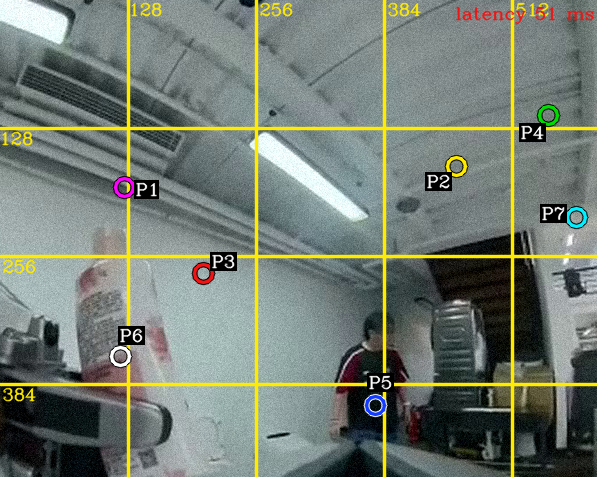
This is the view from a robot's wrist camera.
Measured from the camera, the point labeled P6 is 15cm away.
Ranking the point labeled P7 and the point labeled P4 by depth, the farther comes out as the point labeled P7.
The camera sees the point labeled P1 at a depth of 246cm.
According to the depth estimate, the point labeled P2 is 225cm from the camera.
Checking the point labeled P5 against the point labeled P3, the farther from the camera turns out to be the point labeled P3.
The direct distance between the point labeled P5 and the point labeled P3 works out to 215cm.
